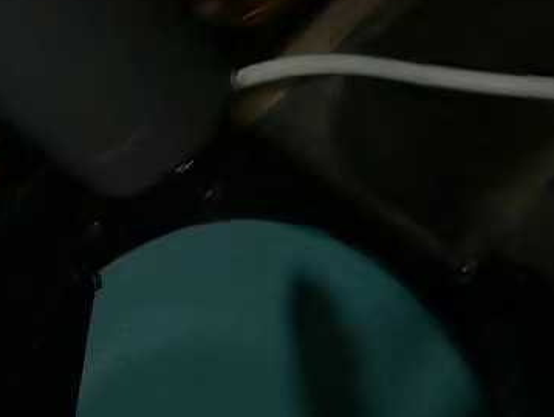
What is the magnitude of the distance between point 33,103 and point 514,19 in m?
0.31

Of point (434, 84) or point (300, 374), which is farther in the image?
point (434, 84)

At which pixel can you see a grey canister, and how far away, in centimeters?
(28, 31), 26.9 centimeters

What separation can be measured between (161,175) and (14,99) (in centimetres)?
8.6

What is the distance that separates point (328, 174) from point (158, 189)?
0.304 ft

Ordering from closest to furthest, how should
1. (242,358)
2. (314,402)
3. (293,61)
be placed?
(314,402), (242,358), (293,61)

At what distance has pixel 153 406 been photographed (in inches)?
8.61

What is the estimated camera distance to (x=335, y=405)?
12.6 centimetres

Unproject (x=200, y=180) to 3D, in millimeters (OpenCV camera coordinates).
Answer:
(-41, -15, 327)

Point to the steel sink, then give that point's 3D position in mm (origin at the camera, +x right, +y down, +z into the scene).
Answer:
[542, 171], at (192, -27, 469)

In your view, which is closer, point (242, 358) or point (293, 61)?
point (242, 358)

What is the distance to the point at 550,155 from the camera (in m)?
0.47

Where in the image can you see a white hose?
[447,79]

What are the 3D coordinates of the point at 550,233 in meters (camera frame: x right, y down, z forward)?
(0.191, 0.017, 0.456)

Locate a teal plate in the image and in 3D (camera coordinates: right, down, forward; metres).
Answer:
(262, 400), at (-0.005, 0.059, 0.196)

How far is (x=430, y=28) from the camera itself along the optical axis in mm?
391

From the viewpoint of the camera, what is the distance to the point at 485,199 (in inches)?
18.07

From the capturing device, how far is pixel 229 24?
0.40 metres

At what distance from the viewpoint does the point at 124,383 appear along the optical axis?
195mm

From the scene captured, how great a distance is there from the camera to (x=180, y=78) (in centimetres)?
32.5

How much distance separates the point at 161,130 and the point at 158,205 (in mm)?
40
